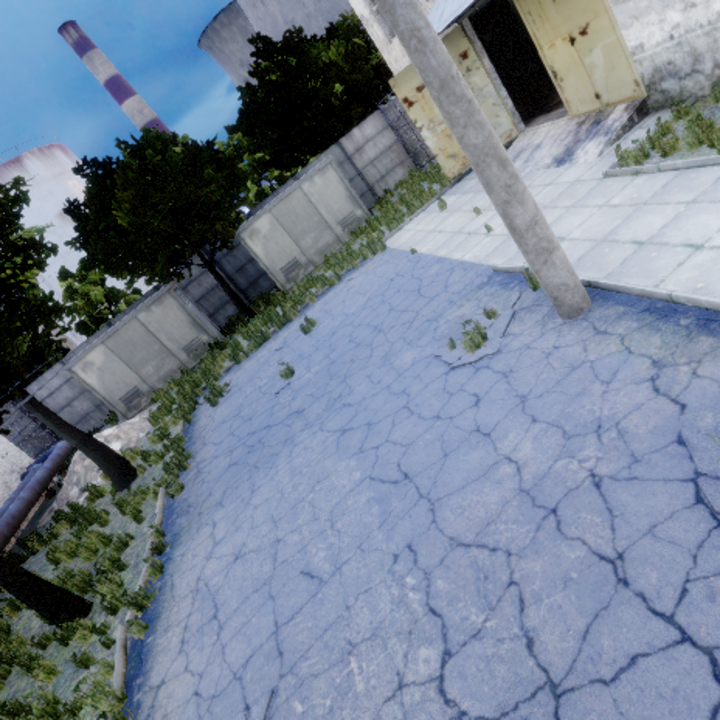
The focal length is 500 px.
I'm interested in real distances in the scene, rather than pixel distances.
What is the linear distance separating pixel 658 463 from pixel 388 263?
12.3m

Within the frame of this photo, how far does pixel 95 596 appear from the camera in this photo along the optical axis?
1042cm

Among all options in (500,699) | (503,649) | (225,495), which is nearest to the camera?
(500,699)

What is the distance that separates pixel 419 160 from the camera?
26594 mm

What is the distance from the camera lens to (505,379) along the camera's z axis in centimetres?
694

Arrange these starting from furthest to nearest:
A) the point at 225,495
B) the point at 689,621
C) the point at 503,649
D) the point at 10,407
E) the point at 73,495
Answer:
1. the point at 10,407
2. the point at 73,495
3. the point at 225,495
4. the point at 503,649
5. the point at 689,621

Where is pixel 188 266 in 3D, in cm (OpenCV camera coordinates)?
(-727, -406, 2188)

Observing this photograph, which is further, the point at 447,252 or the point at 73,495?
the point at 73,495

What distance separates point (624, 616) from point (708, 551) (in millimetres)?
800

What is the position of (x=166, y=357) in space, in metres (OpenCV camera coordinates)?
(-8.43, -0.13, 22.67)

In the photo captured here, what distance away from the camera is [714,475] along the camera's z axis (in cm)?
395

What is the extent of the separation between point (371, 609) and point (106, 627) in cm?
597

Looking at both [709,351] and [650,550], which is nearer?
[650,550]

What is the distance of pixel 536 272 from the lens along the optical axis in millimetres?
6787

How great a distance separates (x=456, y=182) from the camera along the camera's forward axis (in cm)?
1848

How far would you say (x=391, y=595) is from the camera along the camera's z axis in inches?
210

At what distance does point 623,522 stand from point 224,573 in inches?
237

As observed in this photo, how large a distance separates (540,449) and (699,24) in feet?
30.8

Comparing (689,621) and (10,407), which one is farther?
(10,407)

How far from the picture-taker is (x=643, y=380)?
17.2 feet

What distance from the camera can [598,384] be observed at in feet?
18.5

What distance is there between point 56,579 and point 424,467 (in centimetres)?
979

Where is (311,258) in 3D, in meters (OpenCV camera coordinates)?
(-2.16, -4.69, 22.94)
